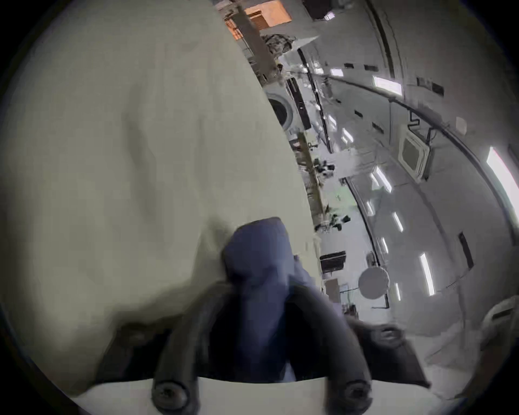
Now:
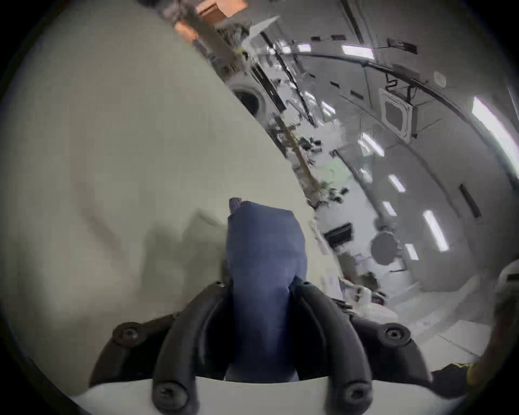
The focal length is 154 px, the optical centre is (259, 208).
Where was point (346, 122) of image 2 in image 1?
[362, 152]
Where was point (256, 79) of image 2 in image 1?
[289, 92]
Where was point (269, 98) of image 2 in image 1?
[298, 113]
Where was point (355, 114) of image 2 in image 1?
[372, 147]
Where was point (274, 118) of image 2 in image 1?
[297, 134]
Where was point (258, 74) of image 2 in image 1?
[292, 88]
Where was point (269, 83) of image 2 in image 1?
[300, 98]
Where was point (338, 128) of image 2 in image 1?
[352, 157]
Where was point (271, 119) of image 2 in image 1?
[293, 134]
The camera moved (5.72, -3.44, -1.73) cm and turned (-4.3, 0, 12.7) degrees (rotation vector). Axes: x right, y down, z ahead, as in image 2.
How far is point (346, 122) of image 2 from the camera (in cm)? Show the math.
In image 1: (362, 152)
Lens distortion: too large to triangulate
Depth by eye ~ 560.7 cm
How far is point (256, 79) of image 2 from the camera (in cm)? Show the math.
In image 1: (289, 92)
Lens distortion: too large to triangulate
Depth by eye ~ 107.6 cm
